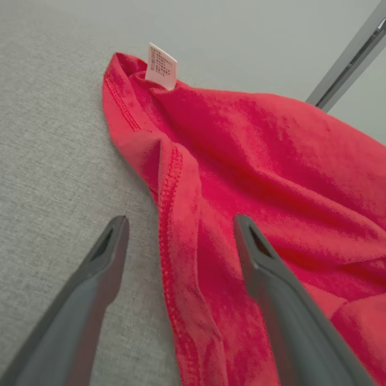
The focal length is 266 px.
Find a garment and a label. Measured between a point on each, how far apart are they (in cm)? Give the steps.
Garment: at (301, 160), depth ≈ 16.7 cm
Label: at (161, 66), depth ≈ 19.5 cm
Difference in the image plane ≈ 11.6 cm
Depth difference = 19.5 − 16.7 = 2.8 cm
Total distance = √(difference in the image plane² + depth difference²) = √(11.6² + 2.8²) = 11.9 cm
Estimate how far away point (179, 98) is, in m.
0.186
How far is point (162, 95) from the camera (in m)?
0.193
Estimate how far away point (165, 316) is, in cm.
12.5
